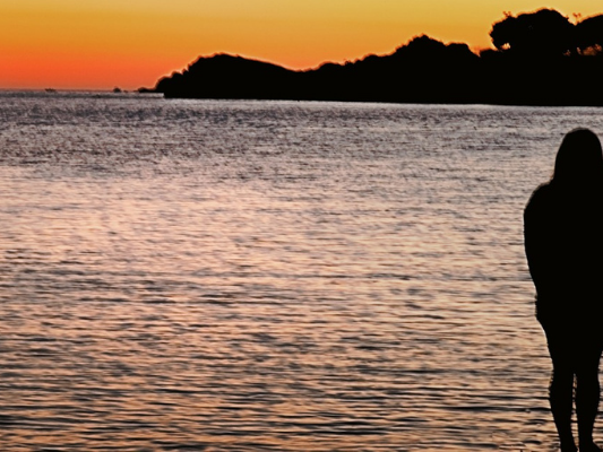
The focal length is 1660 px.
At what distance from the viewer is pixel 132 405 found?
988cm

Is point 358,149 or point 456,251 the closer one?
point 456,251

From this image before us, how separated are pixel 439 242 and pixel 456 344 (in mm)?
9810

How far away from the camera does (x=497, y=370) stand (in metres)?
11.4

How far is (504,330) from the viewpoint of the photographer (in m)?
13.4

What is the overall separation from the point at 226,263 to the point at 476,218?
9265 mm

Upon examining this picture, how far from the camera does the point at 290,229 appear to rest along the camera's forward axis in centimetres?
2498

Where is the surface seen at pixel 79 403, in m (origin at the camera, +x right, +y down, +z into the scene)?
(-1.33, 1.07, 9.90)

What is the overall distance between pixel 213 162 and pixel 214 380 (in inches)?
1743

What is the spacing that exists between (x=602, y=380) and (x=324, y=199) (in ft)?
74.5

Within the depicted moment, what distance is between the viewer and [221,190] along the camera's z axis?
37089 mm

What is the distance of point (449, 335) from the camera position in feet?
43.0

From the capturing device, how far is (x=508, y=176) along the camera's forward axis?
45646 mm

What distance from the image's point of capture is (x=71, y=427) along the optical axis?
918cm

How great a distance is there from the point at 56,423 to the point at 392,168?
4092 centimetres

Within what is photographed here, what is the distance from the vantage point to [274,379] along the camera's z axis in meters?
11.0

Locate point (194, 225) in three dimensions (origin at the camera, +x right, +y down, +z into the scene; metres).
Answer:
(-1.66, -0.01, 25.65)

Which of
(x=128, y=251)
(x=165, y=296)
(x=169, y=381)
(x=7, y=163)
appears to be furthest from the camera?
(x=7, y=163)

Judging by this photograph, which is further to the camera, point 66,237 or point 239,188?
point 239,188

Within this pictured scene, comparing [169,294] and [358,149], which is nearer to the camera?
[169,294]

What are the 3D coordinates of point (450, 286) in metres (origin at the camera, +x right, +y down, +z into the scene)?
(1.48, 0.60, 16.69)

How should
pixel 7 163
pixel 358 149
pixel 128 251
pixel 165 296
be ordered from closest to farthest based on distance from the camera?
pixel 165 296 < pixel 128 251 < pixel 7 163 < pixel 358 149

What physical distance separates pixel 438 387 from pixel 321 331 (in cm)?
271
